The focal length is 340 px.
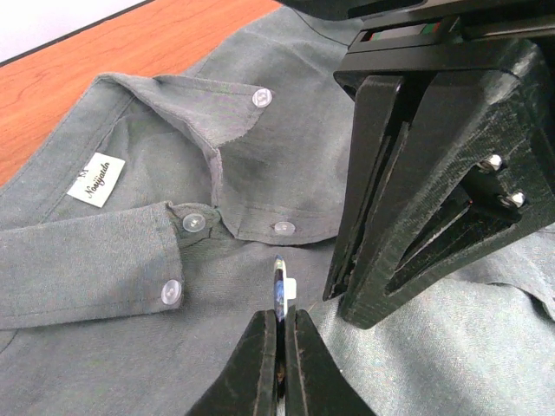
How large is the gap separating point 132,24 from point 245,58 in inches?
4.99

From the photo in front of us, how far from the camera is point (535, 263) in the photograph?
0.616ft

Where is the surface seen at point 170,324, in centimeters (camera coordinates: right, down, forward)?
(-5.1, 5.7, 16.7)

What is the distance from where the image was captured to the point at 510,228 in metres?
0.108

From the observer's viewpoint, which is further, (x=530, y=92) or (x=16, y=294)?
(x=16, y=294)

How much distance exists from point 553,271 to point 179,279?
0.662 ft

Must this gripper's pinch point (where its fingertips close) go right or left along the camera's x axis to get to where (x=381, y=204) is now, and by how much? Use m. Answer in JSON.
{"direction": "right", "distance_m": 0.030}

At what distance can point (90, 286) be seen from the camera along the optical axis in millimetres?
166

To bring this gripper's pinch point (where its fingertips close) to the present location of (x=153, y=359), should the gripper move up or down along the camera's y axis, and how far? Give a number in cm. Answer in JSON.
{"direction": "down", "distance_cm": 3.6}

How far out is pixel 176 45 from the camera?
11.32 inches

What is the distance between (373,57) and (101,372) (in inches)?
6.89

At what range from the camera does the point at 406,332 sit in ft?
0.500

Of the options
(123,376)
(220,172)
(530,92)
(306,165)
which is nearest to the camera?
(530,92)

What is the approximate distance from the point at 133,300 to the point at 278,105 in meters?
0.157

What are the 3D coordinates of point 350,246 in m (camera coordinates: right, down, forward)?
(0.025, 0.012, 0.111)

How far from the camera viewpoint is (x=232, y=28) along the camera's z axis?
30.6 cm

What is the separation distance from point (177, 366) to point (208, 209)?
79 millimetres

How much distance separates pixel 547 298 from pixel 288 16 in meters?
0.273

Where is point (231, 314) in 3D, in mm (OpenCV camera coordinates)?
(-22, 52, 169)

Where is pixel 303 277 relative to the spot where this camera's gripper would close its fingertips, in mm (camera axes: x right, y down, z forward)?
(13, 0, 77)

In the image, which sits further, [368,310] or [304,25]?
[304,25]

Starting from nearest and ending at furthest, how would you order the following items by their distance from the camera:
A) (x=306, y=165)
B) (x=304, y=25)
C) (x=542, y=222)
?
(x=542, y=222), (x=306, y=165), (x=304, y=25)

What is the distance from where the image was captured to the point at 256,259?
182 millimetres

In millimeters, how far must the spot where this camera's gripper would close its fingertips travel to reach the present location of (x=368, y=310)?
34

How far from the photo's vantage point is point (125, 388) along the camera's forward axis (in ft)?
0.497

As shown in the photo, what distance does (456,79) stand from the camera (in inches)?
3.34

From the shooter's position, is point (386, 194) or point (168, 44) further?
point (168, 44)
